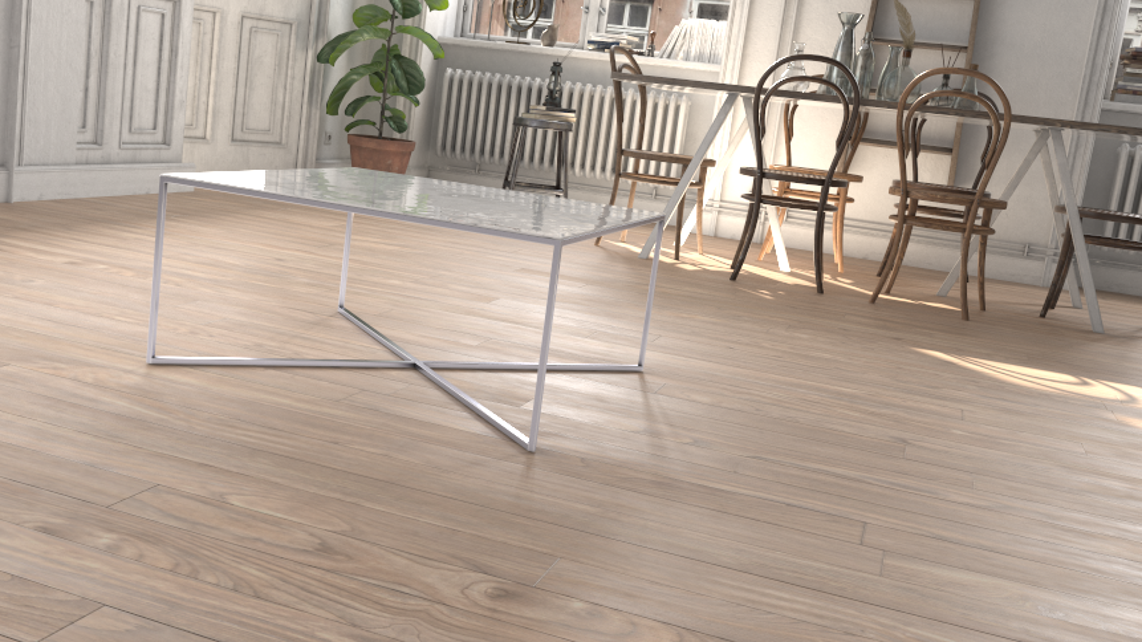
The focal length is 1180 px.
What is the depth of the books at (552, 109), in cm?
658.3
